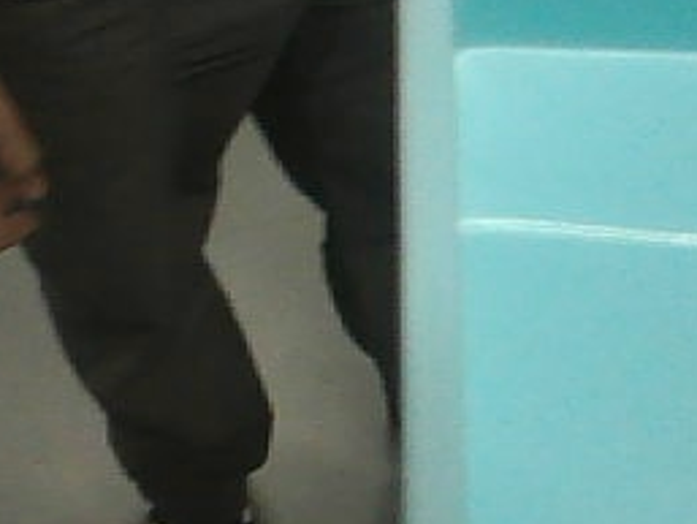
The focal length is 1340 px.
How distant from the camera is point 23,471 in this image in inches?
57.70

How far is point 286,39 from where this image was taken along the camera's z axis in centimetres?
82.7

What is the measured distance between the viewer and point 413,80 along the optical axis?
129mm

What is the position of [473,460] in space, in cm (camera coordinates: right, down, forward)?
(2.1, 3.3, 22.1)

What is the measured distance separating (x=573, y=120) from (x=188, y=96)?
0.568 m

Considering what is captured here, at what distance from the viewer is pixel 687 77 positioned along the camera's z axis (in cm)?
24.5

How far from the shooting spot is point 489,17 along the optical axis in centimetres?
25.4

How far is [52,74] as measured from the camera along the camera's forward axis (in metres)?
0.732

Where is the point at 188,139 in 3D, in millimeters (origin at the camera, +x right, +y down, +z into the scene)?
(-98, -75, 835)

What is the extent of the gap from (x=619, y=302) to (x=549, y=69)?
4.9cm

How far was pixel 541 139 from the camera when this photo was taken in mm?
243

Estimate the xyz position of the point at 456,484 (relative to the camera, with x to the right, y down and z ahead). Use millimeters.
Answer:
(9, 18, 107)

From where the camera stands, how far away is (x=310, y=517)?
4.570ft

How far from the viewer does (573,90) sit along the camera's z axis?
9.73 inches

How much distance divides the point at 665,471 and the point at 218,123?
656mm
